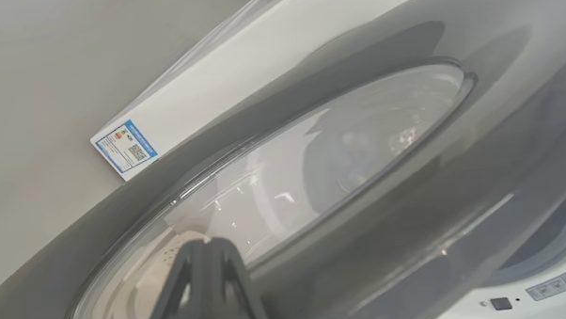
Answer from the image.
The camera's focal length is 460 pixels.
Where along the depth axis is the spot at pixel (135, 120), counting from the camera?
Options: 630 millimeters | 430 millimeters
630 millimeters
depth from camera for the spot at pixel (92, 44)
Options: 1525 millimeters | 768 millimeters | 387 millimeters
768 millimeters
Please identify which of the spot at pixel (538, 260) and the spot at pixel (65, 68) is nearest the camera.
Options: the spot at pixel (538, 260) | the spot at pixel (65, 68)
the spot at pixel (538, 260)
